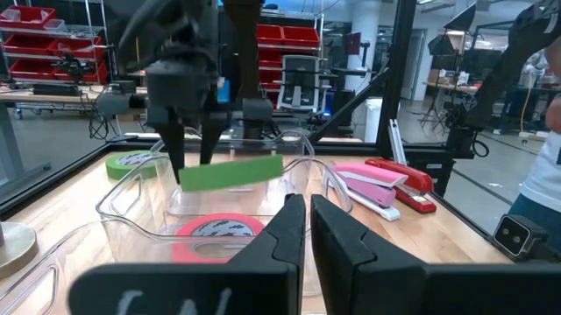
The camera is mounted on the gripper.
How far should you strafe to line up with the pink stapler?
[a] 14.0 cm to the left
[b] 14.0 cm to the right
b

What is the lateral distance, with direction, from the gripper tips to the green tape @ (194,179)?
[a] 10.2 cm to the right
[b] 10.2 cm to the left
b

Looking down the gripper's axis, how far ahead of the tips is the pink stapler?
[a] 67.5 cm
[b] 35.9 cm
b

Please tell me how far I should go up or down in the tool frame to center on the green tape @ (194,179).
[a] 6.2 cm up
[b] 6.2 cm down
b

